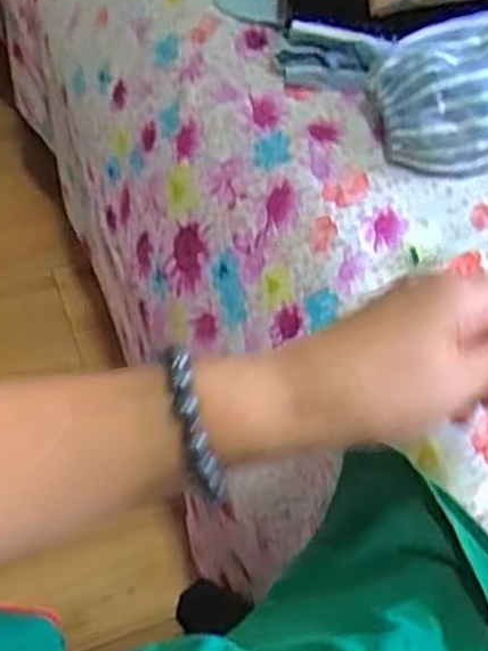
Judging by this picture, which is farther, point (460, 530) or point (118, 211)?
point (118, 211)

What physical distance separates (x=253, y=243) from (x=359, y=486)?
0.18 m

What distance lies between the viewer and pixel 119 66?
2.274 ft

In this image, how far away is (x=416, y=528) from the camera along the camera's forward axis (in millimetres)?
422

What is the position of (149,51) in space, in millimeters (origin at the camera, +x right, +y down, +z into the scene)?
(-72, -211, 667)

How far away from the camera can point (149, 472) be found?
0.31 m

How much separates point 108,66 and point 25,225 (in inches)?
17.40

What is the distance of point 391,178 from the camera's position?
0.54m

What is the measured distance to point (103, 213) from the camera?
0.73 metres

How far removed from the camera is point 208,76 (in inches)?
24.50

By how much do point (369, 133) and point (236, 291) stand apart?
134mm

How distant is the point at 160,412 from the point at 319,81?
349mm

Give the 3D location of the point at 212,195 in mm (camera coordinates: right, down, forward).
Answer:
(-21, -88, 583)

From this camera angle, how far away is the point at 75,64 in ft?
2.48

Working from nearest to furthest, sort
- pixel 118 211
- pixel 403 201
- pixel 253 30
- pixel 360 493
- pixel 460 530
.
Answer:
pixel 460 530, pixel 360 493, pixel 403 201, pixel 253 30, pixel 118 211

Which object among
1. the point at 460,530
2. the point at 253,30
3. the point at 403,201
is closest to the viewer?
the point at 460,530

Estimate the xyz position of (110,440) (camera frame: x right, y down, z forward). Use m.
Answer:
(-0.048, 0.042, 0.304)

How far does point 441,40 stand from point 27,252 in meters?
0.67

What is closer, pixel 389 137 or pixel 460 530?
pixel 460 530

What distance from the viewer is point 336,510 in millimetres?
463

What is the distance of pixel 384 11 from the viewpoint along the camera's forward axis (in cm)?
55.7

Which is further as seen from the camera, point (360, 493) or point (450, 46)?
point (450, 46)

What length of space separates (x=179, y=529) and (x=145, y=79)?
0.44 metres
